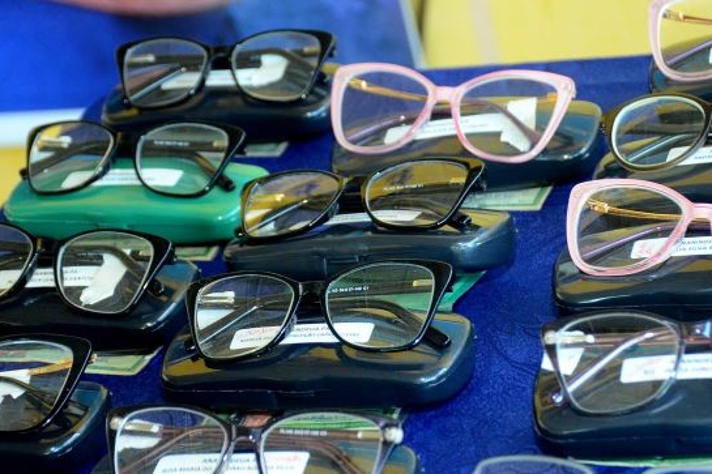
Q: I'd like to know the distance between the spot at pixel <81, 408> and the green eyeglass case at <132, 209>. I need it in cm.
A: Looks like 18.5 centimeters.
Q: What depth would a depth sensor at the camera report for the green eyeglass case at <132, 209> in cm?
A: About 120.0 centimeters from the camera.
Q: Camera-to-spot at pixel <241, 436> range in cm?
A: Roughly 97.4 centimeters.
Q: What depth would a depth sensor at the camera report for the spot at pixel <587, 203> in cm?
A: About 106.5 centimeters.
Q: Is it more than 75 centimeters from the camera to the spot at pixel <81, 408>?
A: yes
